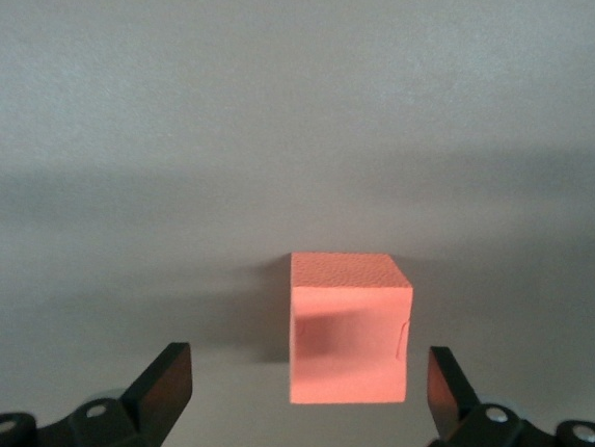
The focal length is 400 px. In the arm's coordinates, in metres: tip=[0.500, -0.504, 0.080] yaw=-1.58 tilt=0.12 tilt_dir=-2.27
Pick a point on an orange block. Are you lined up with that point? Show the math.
Orange block: pixel (348, 326)
Going straight down, the gripper lands at: (308, 340)
Gap right in the picture ≈ 0.019 m
Gap up in the picture ≈ 0.005 m
Picture right, in the arm's axes = (cos(yaw), sin(yaw)) = (cos(-1.58), sin(-1.58)) = (-0.009, -1.000)
Picture up, in the arm's axes = (-sin(yaw), cos(yaw)) = (1.000, -0.009)
Move = gap right · picture right + gap up · picture up = 0.019 · (-0.009, -1.000) + 0.005 · (1.000, -0.009) = (0.005, -0.019) m
Goal = tip + move = (0.500, -0.504) + (0.005, -0.019) = (0.505, -0.523) m
Length of the move = √(0.005² + (-0.019)²) = 0.01965 m
Lined up (within 0.02 m)? 0.01965 < 0.02, so yes
